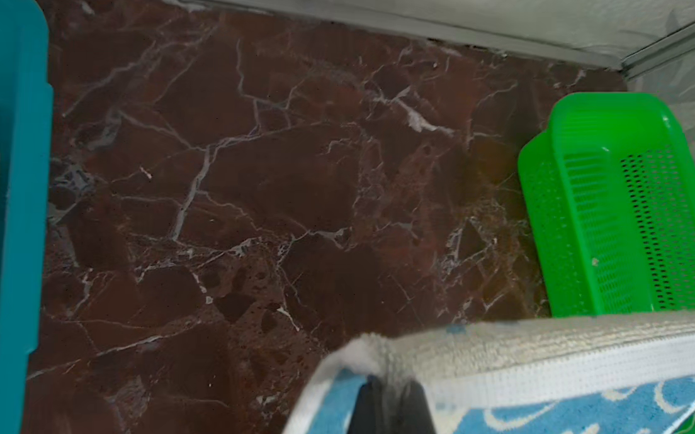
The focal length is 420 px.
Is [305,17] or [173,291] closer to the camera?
[173,291]

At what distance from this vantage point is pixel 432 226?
0.475m

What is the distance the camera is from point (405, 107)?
1.583 feet

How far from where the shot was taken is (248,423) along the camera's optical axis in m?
0.383

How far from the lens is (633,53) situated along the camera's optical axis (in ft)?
2.239

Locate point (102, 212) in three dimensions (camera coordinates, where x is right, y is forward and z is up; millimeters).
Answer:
(-190, 361, 6)

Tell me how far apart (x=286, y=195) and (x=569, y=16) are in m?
0.476

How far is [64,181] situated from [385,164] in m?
0.283

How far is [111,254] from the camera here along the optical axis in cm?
36.0

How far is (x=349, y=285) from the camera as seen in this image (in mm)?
430

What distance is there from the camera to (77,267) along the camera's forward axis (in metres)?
0.351

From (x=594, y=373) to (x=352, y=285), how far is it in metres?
0.315

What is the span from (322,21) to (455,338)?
1.388 ft

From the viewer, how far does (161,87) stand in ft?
1.269

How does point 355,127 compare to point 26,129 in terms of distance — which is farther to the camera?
point 355,127

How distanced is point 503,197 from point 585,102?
145mm

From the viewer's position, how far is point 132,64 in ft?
1.248

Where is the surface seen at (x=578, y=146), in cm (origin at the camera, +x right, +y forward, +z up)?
(33.6, 57.3, 9.5)

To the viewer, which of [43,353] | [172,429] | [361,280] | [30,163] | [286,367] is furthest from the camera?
[361,280]

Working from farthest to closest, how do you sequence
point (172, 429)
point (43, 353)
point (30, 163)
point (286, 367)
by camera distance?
point (286, 367)
point (172, 429)
point (43, 353)
point (30, 163)

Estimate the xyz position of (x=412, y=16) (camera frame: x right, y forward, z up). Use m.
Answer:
(0.086, 0.525, 0.245)

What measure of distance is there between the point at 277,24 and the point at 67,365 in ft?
1.066

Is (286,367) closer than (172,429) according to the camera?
No
